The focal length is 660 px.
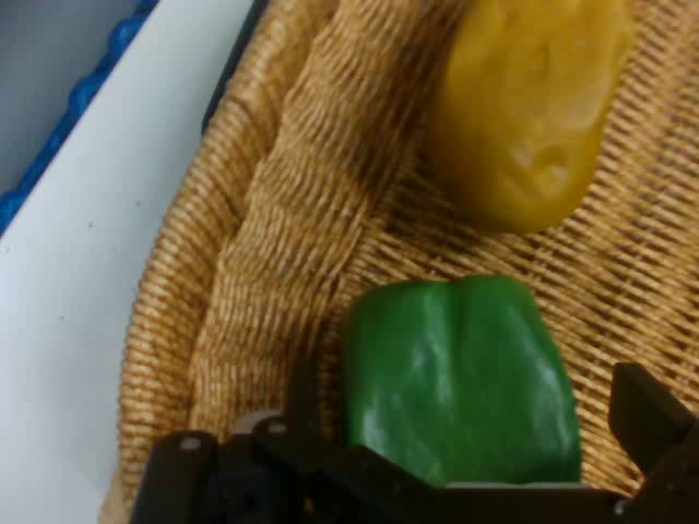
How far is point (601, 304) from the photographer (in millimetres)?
231

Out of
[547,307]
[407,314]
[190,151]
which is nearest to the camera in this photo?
[407,314]

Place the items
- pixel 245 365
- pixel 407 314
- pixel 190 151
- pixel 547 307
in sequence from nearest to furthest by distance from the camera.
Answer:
pixel 407 314 → pixel 245 365 → pixel 547 307 → pixel 190 151

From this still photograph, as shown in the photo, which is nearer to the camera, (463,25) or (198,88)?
(463,25)

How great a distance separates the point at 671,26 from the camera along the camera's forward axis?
0.248m

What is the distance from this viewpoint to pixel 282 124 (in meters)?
0.193

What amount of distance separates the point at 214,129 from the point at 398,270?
0.286ft

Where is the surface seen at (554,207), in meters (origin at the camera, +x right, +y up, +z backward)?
(0.061, 0.016, -0.199)

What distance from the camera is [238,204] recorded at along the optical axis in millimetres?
185

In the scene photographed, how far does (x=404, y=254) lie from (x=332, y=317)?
0.034m

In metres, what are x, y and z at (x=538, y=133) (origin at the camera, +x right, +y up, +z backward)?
(0.054, 0.036, -0.189)

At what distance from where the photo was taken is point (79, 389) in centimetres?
23.9

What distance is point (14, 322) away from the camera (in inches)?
9.52

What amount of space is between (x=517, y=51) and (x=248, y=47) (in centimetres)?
7.7

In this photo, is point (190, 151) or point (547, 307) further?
point (190, 151)

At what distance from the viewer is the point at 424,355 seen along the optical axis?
175mm

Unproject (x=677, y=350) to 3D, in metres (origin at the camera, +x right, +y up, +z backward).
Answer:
(0.112, -0.031, -0.229)

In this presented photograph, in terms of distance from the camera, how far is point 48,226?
24.9 cm

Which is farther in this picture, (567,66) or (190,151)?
(190,151)

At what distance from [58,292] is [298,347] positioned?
96 millimetres

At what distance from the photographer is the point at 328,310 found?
8.76 inches

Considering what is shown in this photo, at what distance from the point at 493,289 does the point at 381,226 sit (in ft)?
0.204

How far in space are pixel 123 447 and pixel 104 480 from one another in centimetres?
7.9
